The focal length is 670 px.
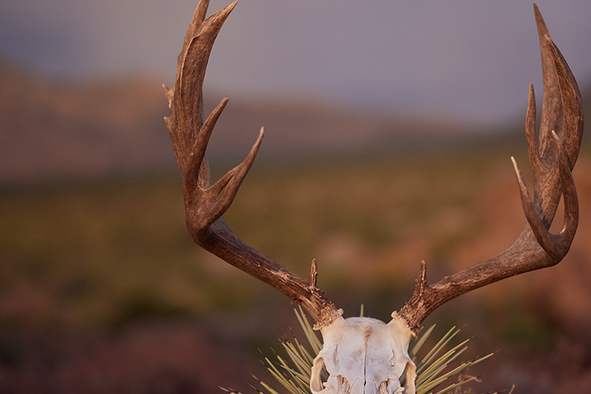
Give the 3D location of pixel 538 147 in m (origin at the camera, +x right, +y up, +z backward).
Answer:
(1.16, 0.24, -3.10)

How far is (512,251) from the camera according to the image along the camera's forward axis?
9.83 feet

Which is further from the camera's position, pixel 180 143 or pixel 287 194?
pixel 287 194

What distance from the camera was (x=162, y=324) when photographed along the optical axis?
15.4 metres

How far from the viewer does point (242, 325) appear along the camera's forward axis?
14905 millimetres

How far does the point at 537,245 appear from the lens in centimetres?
292

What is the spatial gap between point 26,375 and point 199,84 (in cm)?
829

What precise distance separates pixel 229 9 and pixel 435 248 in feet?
66.8

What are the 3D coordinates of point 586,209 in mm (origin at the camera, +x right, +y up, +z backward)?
(7083, -293, -15557)

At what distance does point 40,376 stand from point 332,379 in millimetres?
8474

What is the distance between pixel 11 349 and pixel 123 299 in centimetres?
678

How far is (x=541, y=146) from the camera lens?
3223 mm

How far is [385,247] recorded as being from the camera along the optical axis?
28.0 meters

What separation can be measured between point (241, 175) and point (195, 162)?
0.85 feet

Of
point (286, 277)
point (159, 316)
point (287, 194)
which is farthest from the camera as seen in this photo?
point (287, 194)

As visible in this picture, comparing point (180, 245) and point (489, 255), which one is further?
point (180, 245)

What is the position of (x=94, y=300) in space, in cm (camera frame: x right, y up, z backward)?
(-694, -368, -2403)

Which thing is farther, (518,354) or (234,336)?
(234,336)

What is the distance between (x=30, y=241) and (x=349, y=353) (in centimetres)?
3668

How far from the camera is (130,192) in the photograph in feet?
174

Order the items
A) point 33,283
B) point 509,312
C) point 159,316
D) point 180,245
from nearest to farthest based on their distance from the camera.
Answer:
1. point 509,312
2. point 159,316
3. point 33,283
4. point 180,245

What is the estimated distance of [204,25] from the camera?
10.1ft

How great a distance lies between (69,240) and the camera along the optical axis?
36.7 m
